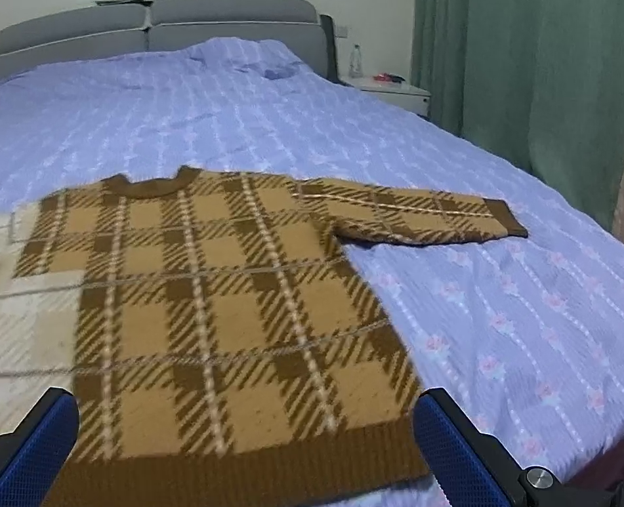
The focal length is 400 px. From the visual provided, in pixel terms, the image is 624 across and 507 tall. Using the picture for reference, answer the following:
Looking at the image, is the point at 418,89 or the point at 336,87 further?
the point at 418,89

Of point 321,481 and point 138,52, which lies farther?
point 138,52

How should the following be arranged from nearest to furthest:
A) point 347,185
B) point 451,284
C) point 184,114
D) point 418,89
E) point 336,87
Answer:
point 451,284 < point 347,185 < point 184,114 < point 336,87 < point 418,89

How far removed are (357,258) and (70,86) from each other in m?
1.397

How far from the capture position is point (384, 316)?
333 millimetres

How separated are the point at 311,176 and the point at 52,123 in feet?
2.278

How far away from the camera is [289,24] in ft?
5.960

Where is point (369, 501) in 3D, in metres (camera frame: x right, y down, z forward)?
(0.043, 0.158, 0.226)

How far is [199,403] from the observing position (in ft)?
0.860

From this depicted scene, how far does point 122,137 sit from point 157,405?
57.6cm

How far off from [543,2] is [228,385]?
1694 mm

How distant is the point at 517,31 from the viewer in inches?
53.07

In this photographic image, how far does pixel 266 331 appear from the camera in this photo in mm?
322

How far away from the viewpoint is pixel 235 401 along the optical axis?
0.882 ft

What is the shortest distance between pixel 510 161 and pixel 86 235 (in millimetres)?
1699

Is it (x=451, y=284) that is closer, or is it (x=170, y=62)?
(x=451, y=284)

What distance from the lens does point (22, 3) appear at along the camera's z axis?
1495 millimetres

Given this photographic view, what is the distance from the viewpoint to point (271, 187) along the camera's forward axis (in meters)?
0.512

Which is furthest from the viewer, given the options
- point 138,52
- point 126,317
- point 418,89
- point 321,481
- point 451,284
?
point 418,89

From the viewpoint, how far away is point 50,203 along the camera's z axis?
1.418ft

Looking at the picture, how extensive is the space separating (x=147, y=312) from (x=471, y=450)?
296mm

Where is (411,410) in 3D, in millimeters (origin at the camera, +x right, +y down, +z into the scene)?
(73, 109, 267)

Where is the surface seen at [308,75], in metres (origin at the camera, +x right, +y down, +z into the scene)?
(0.006, -0.673, 1.442)
